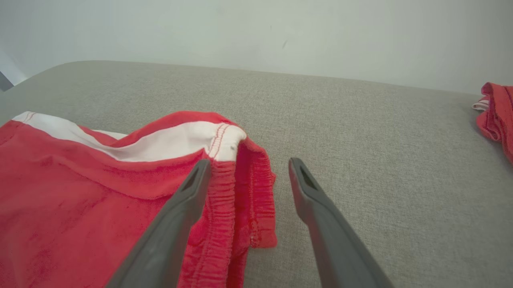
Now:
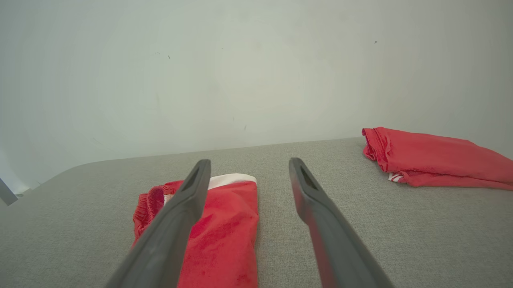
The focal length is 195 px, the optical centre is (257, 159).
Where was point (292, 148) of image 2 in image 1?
[357, 89]
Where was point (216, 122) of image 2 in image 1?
[246, 28]
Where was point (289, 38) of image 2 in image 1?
out of view
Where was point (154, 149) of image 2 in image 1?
[162, 56]
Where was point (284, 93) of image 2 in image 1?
out of view
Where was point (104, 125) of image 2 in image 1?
[99, 11]
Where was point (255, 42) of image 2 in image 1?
out of view
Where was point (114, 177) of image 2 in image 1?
[99, 85]
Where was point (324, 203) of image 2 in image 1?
on the gripper
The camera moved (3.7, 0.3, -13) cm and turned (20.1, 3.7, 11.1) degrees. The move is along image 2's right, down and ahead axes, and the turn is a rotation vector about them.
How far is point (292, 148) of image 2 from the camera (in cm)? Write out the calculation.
In image 1: (357, 89)
Lens distortion: small
With the camera's turn undone = (357, 89) rotated by (-20.1, -3.7, -11.1) degrees = (328, 146)
Disparity in x = 328 − 292 = 36 px
Pixels from centre = 328 − 257 = 71 px
Depth = (focal length × move right − pixels from centre × move ahead) ÷ disparity = (195 × 3.7 − 71 × (-13)) ÷ 36 = (721.5 − (-923)) ÷ 36 = 1644.5 ÷ 36 = 45.7 cm
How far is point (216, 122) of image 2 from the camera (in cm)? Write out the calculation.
In image 1: (246, 28)
Lens distortion: small
With the camera's turn undone = (246, 28) rotated by (-20.1, -3.7, -11.1) degrees = (220, 115)
Disparity in y = 115 − 122 = -7 px, too small to triangulate
Depth by eye ≈ 64.9 cm
